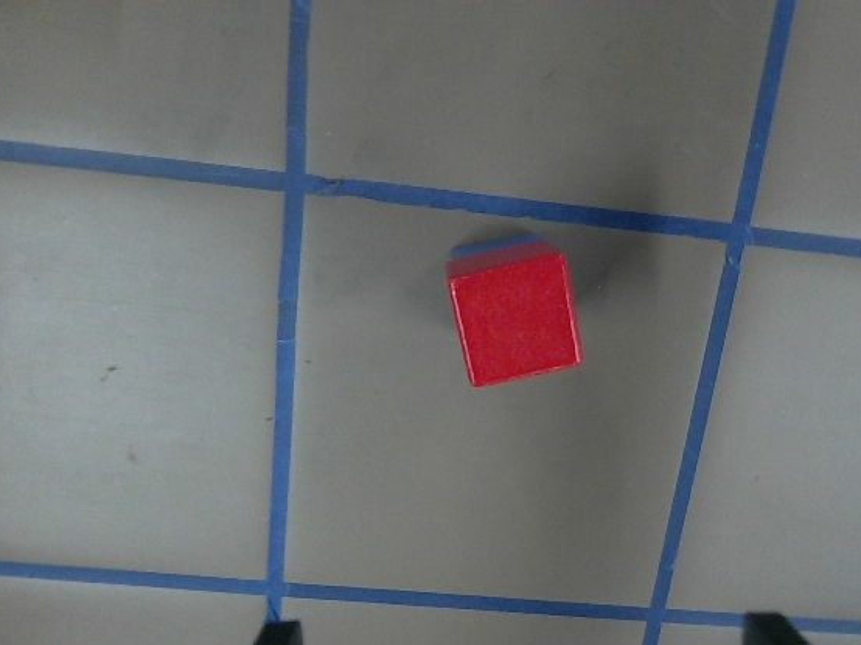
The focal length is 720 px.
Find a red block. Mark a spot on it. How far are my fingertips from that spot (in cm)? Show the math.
Where the fingertips would meet: at (517, 633), depth ~ 16.0 cm
Red block: at (512, 288), depth ~ 29.7 cm
Forward = object depth - fingertip depth = 29.7 - 16.0 = 13.7 cm
Right of the fingertips ~ 0.8 cm
Down from the fingertips ~ -9.3 cm
Straight-line distance = sqrt(forward**2 + right**2 + down**2) = sqrt(13.7**2 + 0.8**2 + (-9.3)**2) = 16.6 cm
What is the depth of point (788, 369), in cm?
41.6
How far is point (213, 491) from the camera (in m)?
0.418
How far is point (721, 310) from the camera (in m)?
0.403
